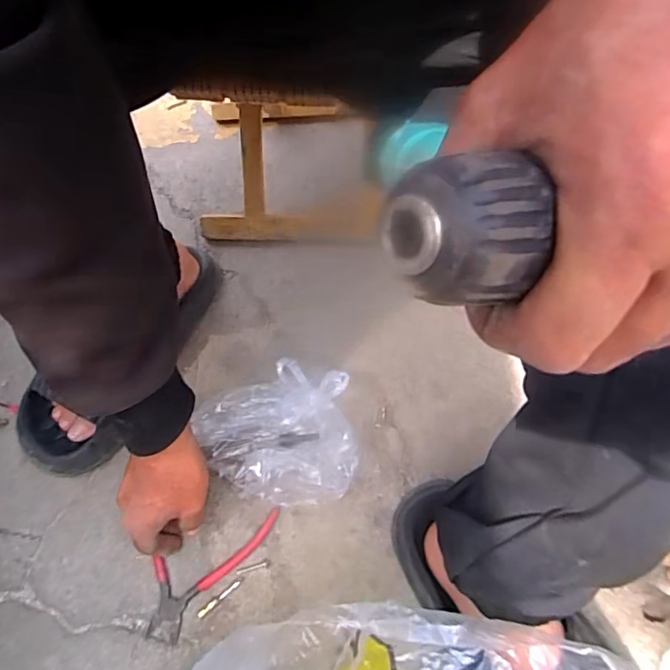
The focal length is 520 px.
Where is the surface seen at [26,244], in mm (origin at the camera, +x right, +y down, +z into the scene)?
(-152, -45, 249)

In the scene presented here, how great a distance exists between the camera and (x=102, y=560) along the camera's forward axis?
1.661 ft

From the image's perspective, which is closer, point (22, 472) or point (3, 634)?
point (3, 634)

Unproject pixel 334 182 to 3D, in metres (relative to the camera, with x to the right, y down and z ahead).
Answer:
(-0.001, -0.202, 0.672)

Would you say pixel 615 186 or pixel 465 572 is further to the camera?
pixel 465 572

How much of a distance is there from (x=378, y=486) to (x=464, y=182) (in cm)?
46.1

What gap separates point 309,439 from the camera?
55.8 centimetres

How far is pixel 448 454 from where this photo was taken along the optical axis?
0.546 meters

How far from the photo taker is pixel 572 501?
327 millimetres

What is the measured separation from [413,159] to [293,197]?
16.41 inches

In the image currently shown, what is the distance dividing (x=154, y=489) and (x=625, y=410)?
0.338 meters

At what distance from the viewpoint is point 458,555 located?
38.0 cm

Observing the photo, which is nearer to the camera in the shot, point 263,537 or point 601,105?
point 601,105

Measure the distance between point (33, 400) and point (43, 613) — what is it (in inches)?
8.05

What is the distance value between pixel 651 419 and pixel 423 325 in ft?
1.112

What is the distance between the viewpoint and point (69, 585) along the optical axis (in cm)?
49.8

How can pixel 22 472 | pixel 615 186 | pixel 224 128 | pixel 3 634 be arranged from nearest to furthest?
1. pixel 615 186
2. pixel 3 634
3. pixel 22 472
4. pixel 224 128

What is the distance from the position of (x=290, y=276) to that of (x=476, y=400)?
27.1cm

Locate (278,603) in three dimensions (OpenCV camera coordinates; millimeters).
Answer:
(-53, 248, 492)

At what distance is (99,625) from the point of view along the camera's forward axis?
483 millimetres

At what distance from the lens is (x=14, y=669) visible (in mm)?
466

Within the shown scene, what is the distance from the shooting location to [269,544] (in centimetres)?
51.3

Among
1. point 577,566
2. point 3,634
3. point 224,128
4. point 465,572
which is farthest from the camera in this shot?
point 224,128
